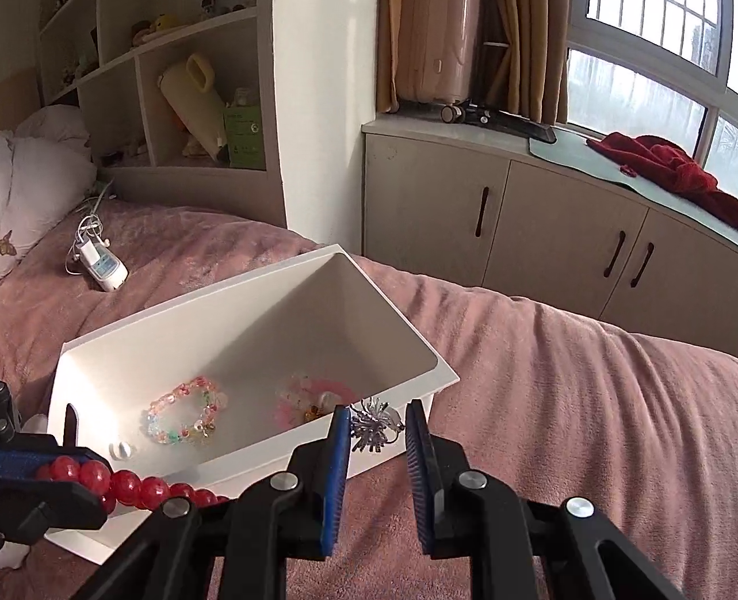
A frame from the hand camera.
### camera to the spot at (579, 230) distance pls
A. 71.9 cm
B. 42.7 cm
A

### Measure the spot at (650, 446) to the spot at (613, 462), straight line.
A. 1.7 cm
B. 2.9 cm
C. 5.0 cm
C

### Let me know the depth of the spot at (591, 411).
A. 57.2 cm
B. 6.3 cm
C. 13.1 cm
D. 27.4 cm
D

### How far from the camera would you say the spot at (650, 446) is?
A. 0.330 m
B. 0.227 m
B

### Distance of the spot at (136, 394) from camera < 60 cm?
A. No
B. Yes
B

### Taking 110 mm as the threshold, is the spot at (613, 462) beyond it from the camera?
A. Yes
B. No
A

